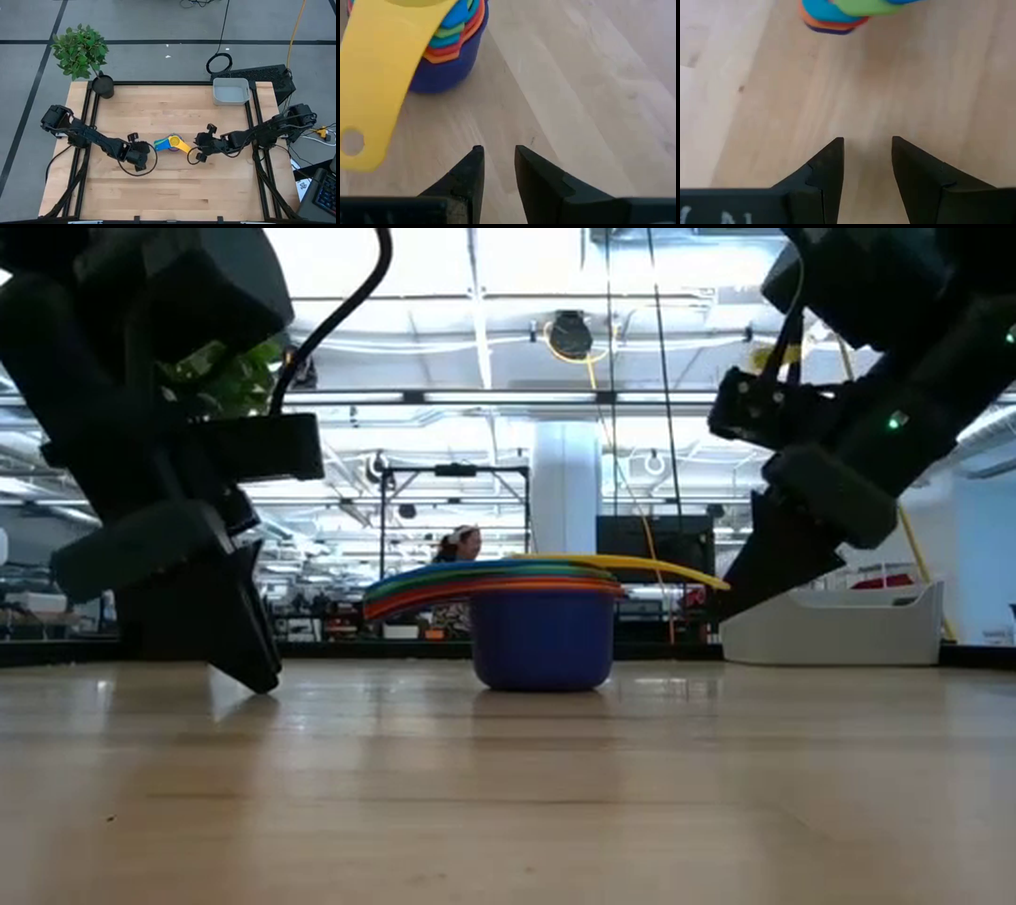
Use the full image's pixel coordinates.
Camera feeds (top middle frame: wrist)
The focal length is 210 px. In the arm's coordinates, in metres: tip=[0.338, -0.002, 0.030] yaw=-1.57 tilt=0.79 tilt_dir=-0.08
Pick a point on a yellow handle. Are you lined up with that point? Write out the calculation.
Yellow handle: pixel (367, 97)
Where the gripper would land, going straight down: (489, 168)
Offset right in the image ≈ -0.059 m
Offset up in the image ≈ 0.016 m
Image right, in the arm's axes = (cos(yaw), sin(yaw)) = (cos(-1.57), sin(-1.57)) = (0.001, -1.000)
Image up, in the arm's axes = (-sin(yaw), cos(yaw)) = (1.000, 0.001)
Move = offset right · image right + offset up · image up = -0.059 · (0.001, -1.000) + 0.016 · (1.000, 0.001) = (0.016, 0.059) m
Target = tip + move = (0.338, -0.002) + (0.016, 0.059) = (0.354, 0.057) m
Length of the move = √(0.016² + 0.059²) = 0.061 m
Lined up (within 0.02 m)? 0.061 ≥ 0.02, so no
